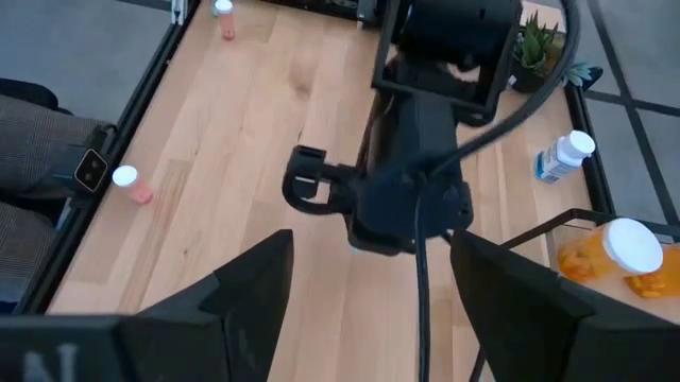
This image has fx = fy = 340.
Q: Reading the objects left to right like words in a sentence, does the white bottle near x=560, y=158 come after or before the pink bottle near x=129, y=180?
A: After
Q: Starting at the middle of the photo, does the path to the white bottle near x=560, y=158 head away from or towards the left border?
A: Away from
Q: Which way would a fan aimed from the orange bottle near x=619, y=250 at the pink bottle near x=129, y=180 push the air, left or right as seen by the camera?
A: Left
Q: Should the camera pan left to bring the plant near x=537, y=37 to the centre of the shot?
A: No
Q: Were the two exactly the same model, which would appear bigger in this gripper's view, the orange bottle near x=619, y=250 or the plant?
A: The orange bottle
